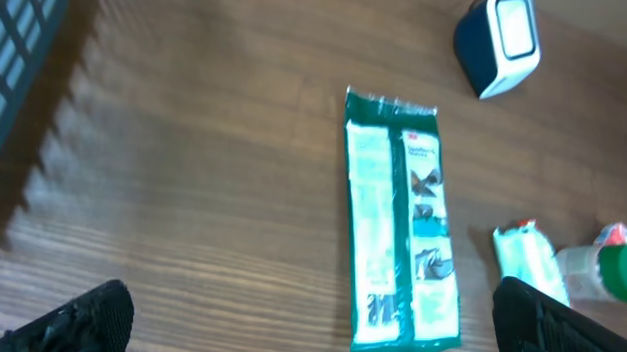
1. Which is closest to the camera between pixel x=212, y=288 and pixel x=510, y=165?
pixel x=212, y=288
2. Which is closest to the camera between pixel x=216, y=170 and pixel x=541, y=177?
pixel x=216, y=170
3. Which is closest to the camera between pixel x=365, y=274 and pixel x=442, y=115?
pixel x=365, y=274
